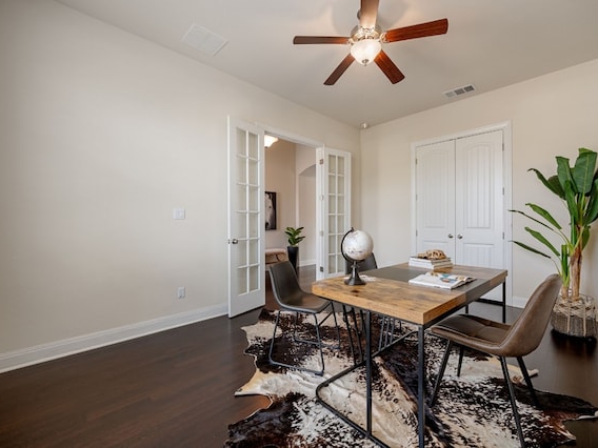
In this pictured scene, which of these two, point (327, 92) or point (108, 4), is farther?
point (327, 92)

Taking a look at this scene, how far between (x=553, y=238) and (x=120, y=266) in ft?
16.1

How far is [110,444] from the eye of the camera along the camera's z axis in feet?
4.79

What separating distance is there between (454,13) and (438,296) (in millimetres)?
2474

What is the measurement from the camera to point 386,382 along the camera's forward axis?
191 cm

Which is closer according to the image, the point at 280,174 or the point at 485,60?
the point at 485,60

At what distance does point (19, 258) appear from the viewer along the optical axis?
88.8 inches

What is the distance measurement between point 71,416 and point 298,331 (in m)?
1.77

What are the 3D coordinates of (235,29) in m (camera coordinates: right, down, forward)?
(-0.60, -1.85, 2.65)

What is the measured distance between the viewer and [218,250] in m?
3.43

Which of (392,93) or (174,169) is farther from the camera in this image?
(392,93)

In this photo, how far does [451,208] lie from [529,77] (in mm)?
1893

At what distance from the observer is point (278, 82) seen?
3644mm

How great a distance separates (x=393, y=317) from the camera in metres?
1.31

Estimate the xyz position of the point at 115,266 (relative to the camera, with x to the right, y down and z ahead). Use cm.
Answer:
(-175, 41, 269)

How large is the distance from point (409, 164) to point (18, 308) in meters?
5.11

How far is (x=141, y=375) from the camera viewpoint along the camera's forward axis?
2101mm

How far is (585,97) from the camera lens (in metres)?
3.11

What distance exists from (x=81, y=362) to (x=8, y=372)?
450 mm

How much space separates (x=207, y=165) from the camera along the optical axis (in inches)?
131

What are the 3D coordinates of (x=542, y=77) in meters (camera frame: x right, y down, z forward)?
(3.06, -1.84, 3.38)

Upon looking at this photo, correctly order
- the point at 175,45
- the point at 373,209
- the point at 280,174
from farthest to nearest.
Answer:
1. the point at 280,174
2. the point at 373,209
3. the point at 175,45

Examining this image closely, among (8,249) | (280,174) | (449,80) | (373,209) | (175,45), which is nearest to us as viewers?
(8,249)
